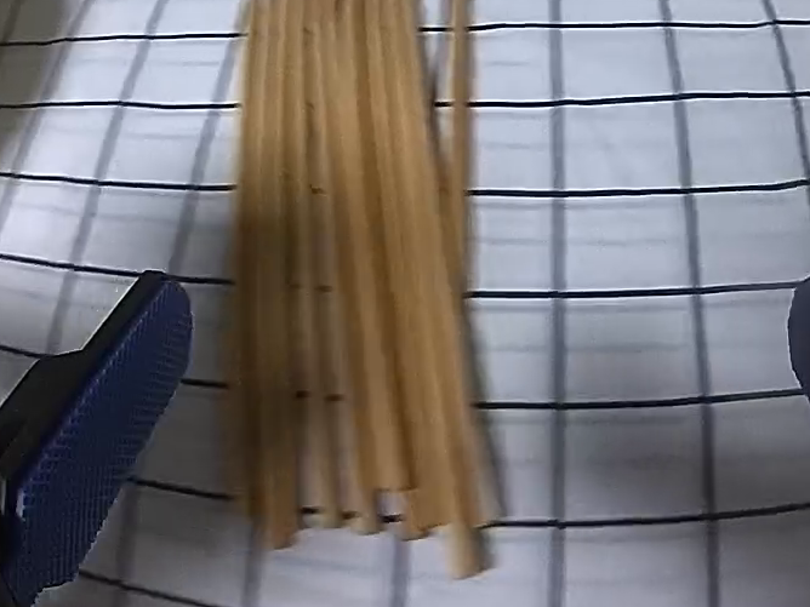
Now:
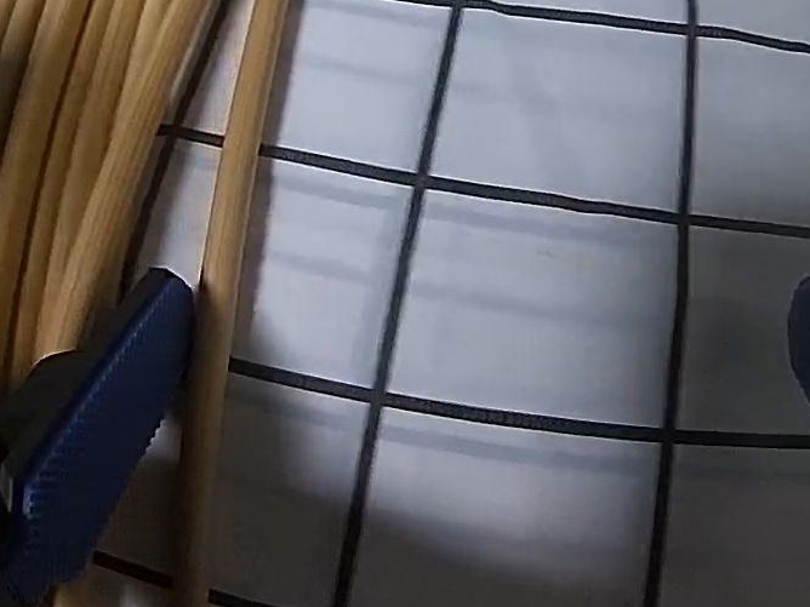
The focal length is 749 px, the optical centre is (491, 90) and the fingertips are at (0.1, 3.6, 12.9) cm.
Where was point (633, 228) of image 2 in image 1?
[665, 200]
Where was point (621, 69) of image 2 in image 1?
[648, 122]
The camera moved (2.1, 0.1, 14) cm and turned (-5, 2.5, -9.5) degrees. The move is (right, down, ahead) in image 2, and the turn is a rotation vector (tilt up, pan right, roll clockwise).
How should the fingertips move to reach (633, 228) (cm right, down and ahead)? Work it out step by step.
Same point in image 1: (665, 200)
Lens distortion: small
With the camera's turn undone = (665, 200) rotated by (5, -2.5, 9.5) degrees = (615, 157)
Shift in y = 157 - 228 = -71 px
Pixels from centre = 157 - 90 = 67 px
Depth = (focal length × move down - pixels from centre × move ahead) / shift = (749 × 0.1 - 67 × 14) / (-71) = (74.9 - 938) / (-71) = -863.1 / (-71) = 12.2 cm
Right of the camera = (x - centre x) × depth / focal length = (633 - 491) × 12.2 / 749 = 2.3 cm
Down from the camera = (y - centre y) × depth / focal length = (228 - 90) × 12.2 / 749 = 2.2 cm
From the fingertips = (right, down, depth) - fingertips = (2.3, 2.2, 12.2) - (0.1, 3.6, 12.9) = (2.2, -1.4, -0.7) cm
Would the fingertips close on that exact spot? maybe
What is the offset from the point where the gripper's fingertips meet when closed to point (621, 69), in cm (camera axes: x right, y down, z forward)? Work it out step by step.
Same point in image 1: (648, 122)
Lens distortion: too large to triangulate
Depth by eye ≈ 14.3 cm
Right of the camera = (x - centre x) × depth / focal length = (621 - 491) × 14.3 / 749 = 2.5 cm
Down from the camera = (y - centre y) × depth / focal length = (69 - 90) × 14.3 / 749 = -0.4 cm
From the fingertips = (right, down, depth) - fingertips = (2.5, -0.4, 14.3) - (0.1, 3.6, 12.9) = (2.4, -4.0, 1.4) cm
Would the fingertips close on that exact spot? no
